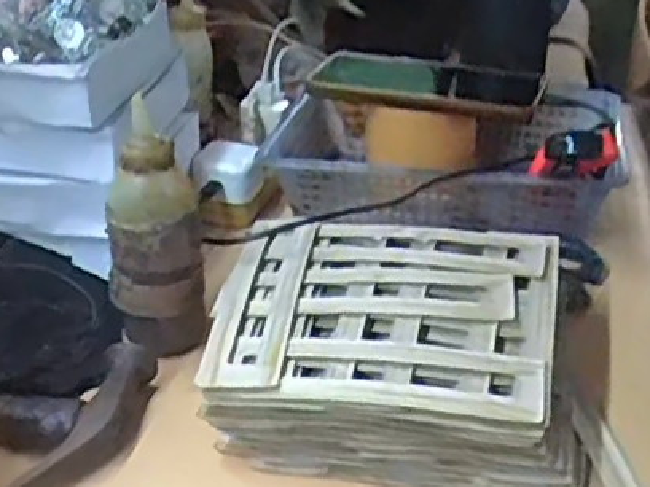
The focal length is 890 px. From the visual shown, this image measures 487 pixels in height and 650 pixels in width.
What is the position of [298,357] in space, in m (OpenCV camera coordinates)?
(-0.013, 0.056, 0.436)

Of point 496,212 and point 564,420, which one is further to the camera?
point 496,212

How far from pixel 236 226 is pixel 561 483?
31.9 cm

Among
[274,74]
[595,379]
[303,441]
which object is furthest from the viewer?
[274,74]

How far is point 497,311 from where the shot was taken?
45.2 cm

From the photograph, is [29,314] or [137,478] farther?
[29,314]

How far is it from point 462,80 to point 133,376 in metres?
0.405

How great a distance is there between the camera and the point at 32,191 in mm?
538

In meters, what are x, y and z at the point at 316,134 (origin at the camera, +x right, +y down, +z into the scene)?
(-0.007, -0.092, 0.755)

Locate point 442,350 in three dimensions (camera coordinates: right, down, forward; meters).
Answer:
(0.056, 0.052, 0.429)

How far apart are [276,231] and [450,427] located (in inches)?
6.79

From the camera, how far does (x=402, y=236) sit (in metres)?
0.515

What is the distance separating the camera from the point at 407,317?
17.74 inches

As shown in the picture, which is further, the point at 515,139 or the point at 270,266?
the point at 515,139

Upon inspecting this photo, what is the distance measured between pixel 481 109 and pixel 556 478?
0.978 ft

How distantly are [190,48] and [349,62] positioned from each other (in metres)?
0.123

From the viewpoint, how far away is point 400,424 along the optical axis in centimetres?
40.5

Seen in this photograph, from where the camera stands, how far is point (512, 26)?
2.593ft

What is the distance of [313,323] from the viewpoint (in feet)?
1.494

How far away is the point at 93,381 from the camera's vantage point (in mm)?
480

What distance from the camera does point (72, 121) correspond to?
0.509 meters

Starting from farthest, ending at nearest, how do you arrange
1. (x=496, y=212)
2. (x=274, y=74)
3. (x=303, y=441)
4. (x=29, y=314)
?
(x=274, y=74) → (x=496, y=212) → (x=29, y=314) → (x=303, y=441)

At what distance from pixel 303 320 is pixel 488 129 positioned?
0.833ft
